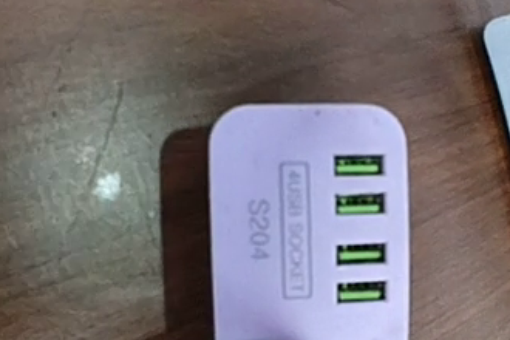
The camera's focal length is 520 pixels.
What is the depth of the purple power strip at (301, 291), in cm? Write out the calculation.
Physical size ≈ 4.8 cm
Opposite edges: (214, 291), (408, 291)
Size in the image = 408 - 214 = 194 px
Distance from the camera = focal length * physical size / size in the image = 520 * 4.8 / 194 = 12.9 cm
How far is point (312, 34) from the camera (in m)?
0.170
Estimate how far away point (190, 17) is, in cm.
14.9
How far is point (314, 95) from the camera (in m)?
0.170
